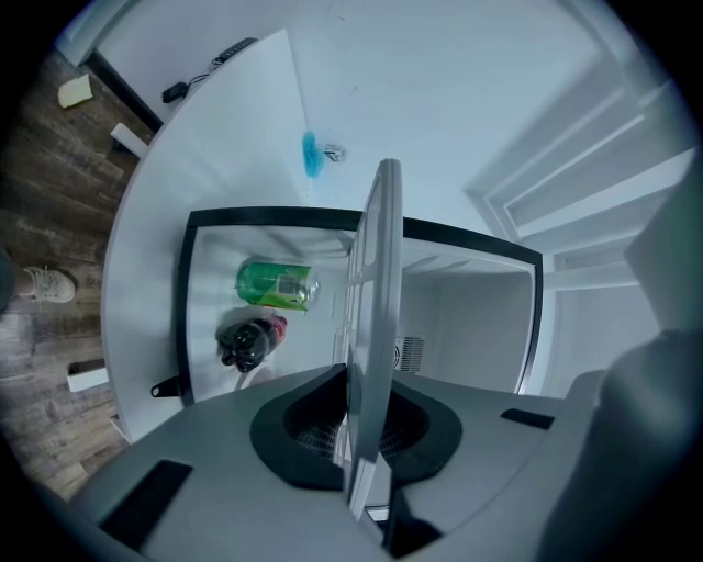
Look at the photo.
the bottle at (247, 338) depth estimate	17.7 cm
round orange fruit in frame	No
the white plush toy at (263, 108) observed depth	No white plush toy visible
